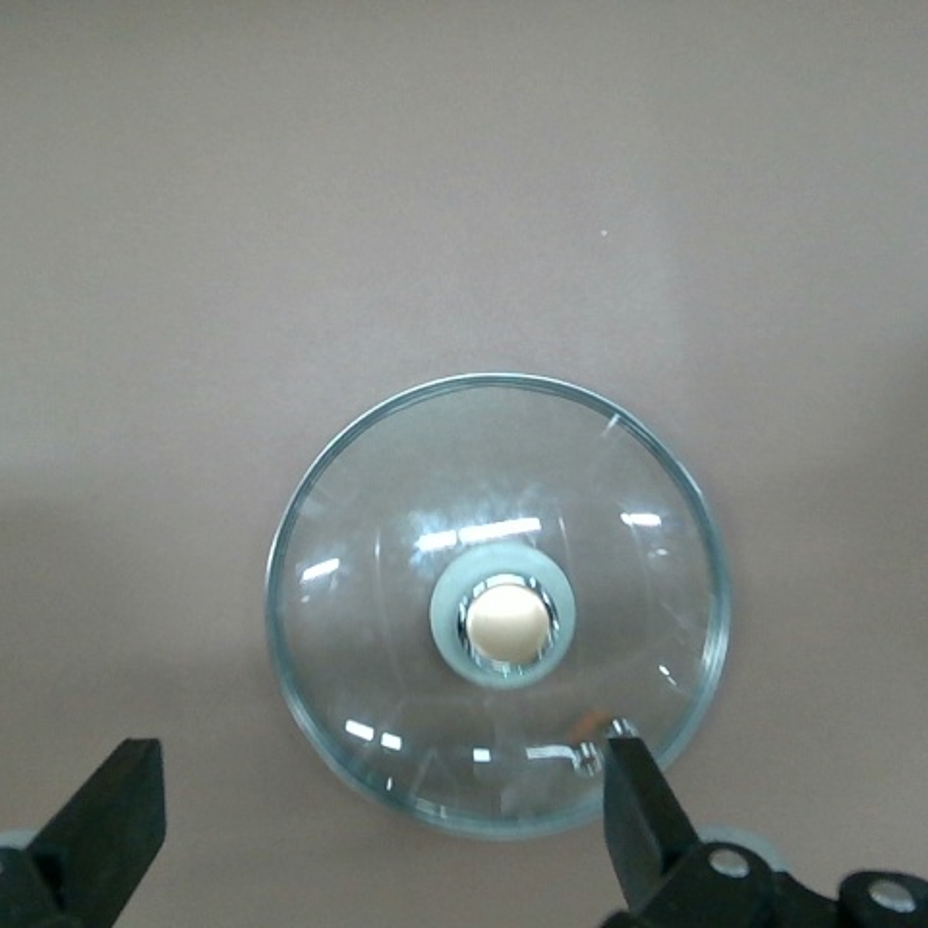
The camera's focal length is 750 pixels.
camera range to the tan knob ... 0.343 m
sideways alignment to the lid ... 0.040 m to the right
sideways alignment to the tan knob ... 0.044 m to the right
